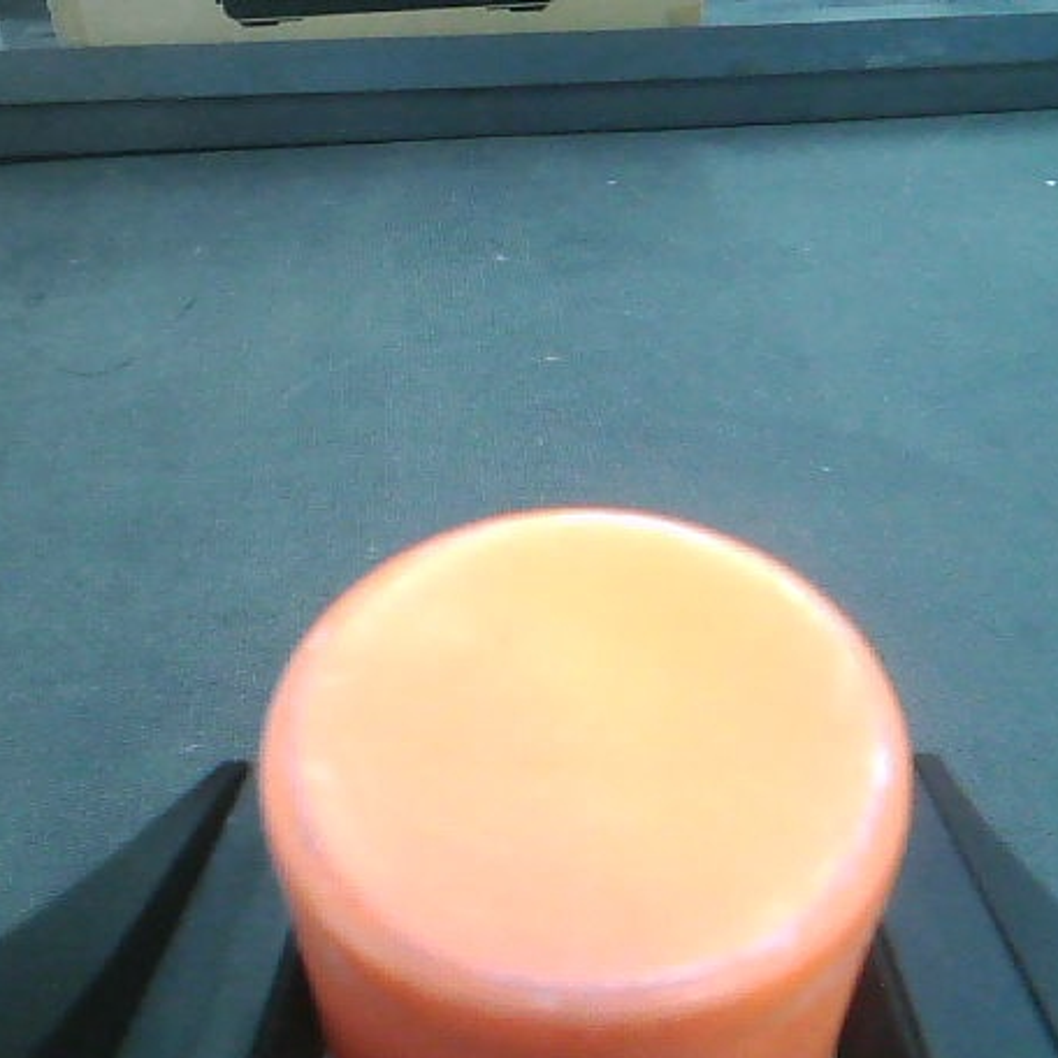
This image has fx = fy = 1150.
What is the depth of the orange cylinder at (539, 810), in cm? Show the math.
Physical size: about 4.6 cm
Opposite edges: (263, 810), (910, 810)
Size in the image = 910 - 263 = 647 px
Distance = focal length * physical size / size in the image = 1150 * 4.6 / 647 = 8.2 cm
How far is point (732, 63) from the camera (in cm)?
83.3
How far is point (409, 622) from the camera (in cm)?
9.3
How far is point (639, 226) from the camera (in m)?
0.78
